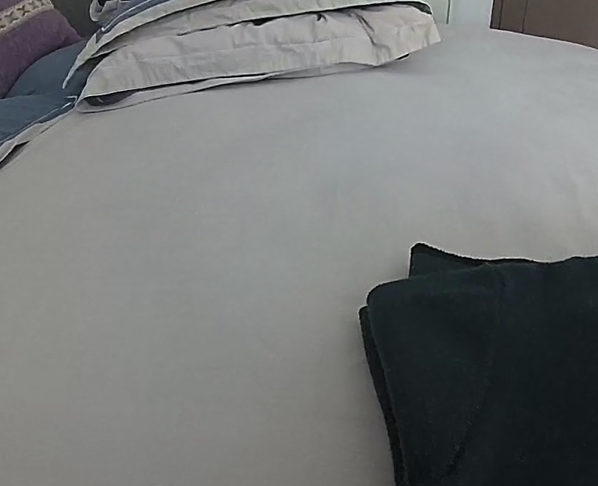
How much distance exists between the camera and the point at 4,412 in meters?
0.251

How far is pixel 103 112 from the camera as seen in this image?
2.664ft

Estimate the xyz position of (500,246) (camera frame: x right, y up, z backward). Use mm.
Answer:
(162, 2, -348)

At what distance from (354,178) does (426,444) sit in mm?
315

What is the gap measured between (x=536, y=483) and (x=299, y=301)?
19.3cm

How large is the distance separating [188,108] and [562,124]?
1.899ft

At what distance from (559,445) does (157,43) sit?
900 mm

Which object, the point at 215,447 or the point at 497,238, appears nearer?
the point at 215,447

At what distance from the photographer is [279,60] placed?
786 mm

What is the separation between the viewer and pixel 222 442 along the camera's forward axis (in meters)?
0.222

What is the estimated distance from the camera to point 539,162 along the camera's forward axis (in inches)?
19.17

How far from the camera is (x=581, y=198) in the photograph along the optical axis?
1.367ft

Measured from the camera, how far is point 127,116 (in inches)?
29.46

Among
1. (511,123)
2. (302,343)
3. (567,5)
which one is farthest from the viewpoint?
(567,5)

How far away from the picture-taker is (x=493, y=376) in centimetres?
20.6

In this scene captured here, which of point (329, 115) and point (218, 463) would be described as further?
point (329, 115)

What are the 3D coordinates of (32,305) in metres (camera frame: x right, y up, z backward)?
(-0.228, -0.039, -0.342)

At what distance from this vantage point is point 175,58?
0.796 meters

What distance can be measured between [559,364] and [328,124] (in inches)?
17.77

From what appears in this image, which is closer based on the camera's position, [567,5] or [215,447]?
[215,447]

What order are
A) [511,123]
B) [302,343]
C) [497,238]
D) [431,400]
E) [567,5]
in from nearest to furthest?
1. [431,400]
2. [302,343]
3. [497,238]
4. [511,123]
5. [567,5]

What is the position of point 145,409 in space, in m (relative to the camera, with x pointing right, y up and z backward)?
(-0.092, -0.092, -0.245)

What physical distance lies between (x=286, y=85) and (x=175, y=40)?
25.7 centimetres
